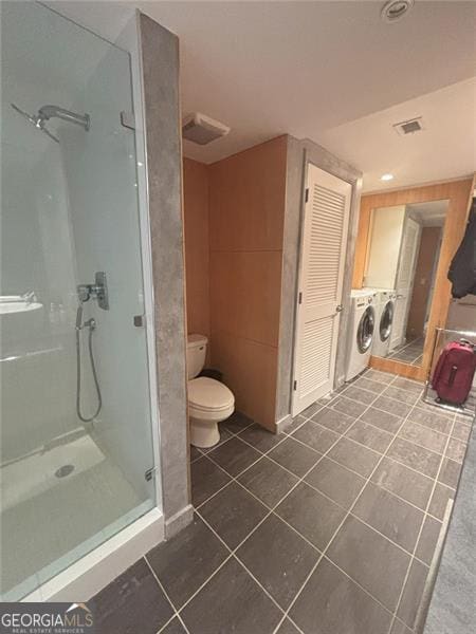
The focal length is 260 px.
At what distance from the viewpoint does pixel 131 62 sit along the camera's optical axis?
0.98m

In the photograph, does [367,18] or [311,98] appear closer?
[367,18]

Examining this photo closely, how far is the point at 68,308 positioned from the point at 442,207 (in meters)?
3.75

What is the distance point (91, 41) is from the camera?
1.05m

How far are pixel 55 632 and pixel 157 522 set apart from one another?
45 cm

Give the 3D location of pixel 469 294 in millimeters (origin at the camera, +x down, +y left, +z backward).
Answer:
(-220, -2238, -2498)

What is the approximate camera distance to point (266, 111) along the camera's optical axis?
58.6 inches

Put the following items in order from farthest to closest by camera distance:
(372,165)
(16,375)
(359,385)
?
(359,385)
(372,165)
(16,375)

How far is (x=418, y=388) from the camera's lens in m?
2.93

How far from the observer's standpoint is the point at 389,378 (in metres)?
3.16

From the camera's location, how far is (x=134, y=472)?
4.68ft

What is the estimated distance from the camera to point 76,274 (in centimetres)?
174

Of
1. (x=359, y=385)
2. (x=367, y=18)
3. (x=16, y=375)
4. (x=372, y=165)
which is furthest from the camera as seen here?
(x=359, y=385)

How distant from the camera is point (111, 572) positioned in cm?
113

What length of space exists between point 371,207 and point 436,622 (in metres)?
3.71

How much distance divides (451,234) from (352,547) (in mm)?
3037

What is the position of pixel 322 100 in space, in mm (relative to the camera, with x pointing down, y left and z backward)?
(-1161, -451, -1385)

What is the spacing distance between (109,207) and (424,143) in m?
2.25

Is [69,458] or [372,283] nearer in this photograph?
[69,458]

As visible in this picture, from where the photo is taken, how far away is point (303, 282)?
205cm

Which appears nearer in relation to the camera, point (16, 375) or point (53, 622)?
point (53, 622)

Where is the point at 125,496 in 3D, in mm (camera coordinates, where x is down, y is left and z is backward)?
(971, 610, -1397)

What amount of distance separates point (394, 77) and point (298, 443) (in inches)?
89.3
